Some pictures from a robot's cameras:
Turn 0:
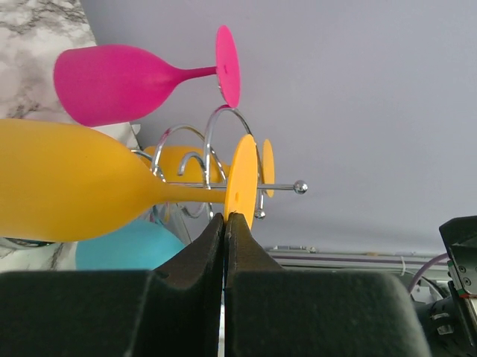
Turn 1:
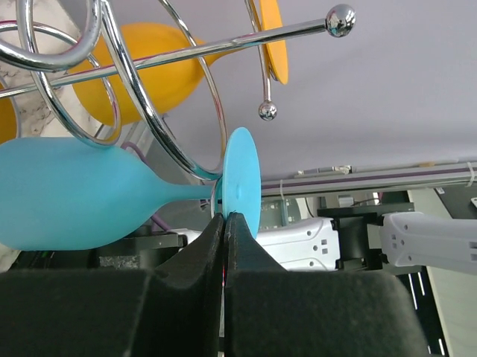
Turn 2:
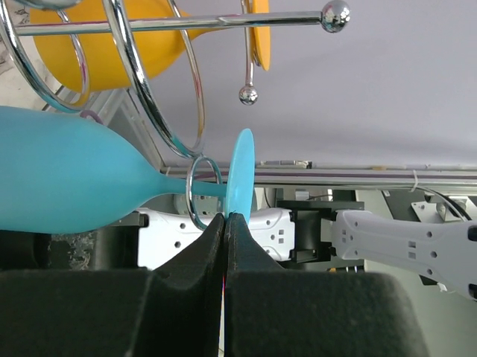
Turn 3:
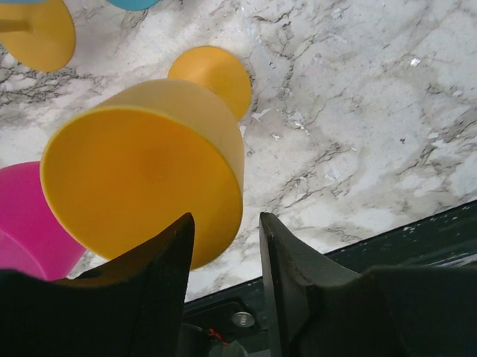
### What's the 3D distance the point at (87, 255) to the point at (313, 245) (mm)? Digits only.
286

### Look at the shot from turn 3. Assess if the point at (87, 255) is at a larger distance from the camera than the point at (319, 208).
Yes

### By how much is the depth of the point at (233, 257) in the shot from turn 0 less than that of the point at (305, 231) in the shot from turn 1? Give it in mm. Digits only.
243

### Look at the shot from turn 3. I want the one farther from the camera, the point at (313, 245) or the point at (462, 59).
point at (313, 245)

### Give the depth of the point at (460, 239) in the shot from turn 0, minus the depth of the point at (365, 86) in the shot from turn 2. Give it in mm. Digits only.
-197

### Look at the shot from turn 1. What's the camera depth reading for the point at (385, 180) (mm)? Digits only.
540

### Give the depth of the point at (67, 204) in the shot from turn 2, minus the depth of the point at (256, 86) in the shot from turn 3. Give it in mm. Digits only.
-85

